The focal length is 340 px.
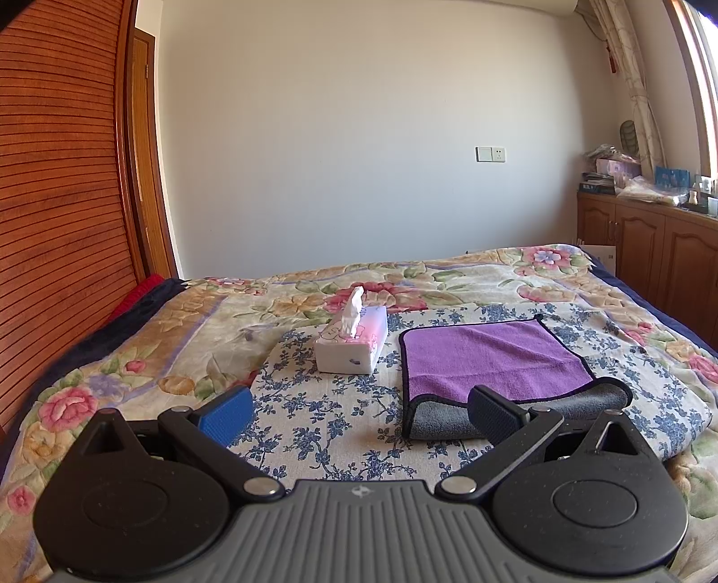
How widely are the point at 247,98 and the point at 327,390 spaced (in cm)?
174.2

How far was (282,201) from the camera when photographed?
1714 millimetres

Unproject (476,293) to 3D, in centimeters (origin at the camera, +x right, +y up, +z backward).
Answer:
(29.0, 4.4, -82.0)

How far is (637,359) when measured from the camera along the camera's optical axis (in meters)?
0.408

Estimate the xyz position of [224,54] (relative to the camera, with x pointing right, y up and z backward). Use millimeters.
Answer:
(-794, 1473, -1372)

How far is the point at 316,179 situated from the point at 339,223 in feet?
0.900

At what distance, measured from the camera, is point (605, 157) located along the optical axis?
1338mm

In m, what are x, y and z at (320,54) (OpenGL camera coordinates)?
(-0.225, 1.378, -1.402)

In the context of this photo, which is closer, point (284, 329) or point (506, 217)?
point (284, 329)

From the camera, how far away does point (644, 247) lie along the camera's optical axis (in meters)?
1.105

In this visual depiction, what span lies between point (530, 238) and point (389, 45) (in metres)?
1.360

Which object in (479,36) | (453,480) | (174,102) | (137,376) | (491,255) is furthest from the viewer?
(174,102)

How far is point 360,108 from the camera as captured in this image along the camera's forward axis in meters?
1.523

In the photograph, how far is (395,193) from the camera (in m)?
1.689

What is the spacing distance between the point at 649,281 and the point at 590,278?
0.668 metres

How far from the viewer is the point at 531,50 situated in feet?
4.315

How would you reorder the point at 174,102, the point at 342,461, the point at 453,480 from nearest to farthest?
the point at 453,480
the point at 342,461
the point at 174,102

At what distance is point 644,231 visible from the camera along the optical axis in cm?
108.3

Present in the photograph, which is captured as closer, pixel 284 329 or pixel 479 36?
pixel 284 329

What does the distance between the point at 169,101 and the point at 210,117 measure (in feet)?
1.125

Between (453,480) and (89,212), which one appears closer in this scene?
(453,480)

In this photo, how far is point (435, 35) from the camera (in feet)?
4.396

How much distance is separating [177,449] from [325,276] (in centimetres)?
98.2
